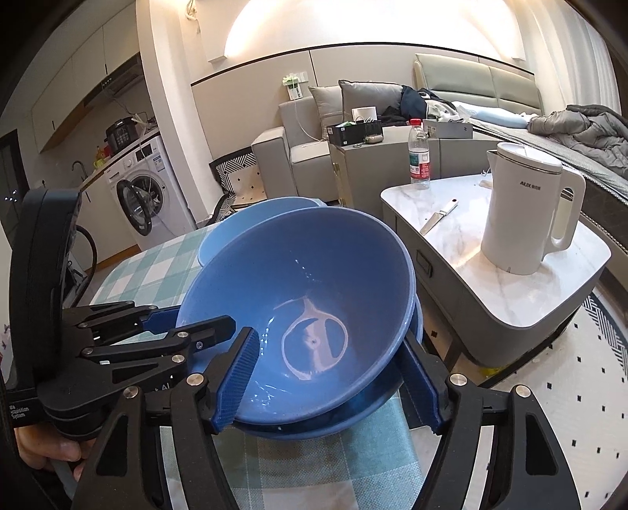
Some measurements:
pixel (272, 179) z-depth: 1.3 metres.
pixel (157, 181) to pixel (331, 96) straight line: 1.4 metres.
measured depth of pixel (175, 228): 1.6 metres.
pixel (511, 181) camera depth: 0.3 metres.
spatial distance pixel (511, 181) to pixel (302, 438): 0.4 metres.
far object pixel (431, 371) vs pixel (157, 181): Pixel (157, 181).
